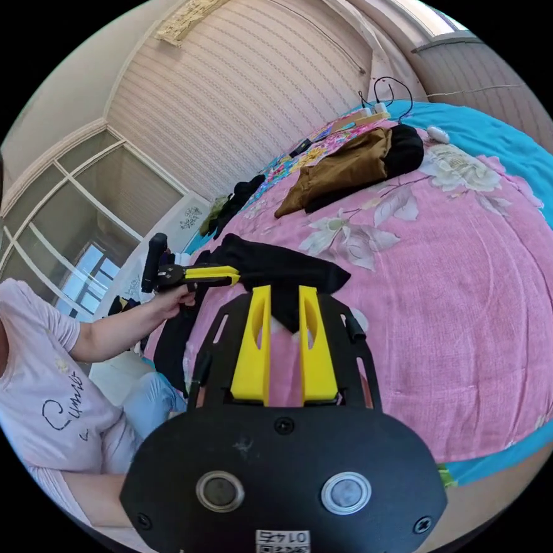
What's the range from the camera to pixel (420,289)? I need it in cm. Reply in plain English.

Pixel (420,289) has a depth from the camera of 11.6 cm.

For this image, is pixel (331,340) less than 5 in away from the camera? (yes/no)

yes

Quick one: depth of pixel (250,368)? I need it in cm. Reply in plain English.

Pixel (250,368) has a depth from the camera of 6.6 cm.

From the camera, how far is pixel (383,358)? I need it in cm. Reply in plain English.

The depth of pixel (383,358) is 10.8 cm.

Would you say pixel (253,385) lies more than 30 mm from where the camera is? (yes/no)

yes

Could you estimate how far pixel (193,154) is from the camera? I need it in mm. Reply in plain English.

The estimated depth of pixel (193,154) from the camera is 1625 mm.

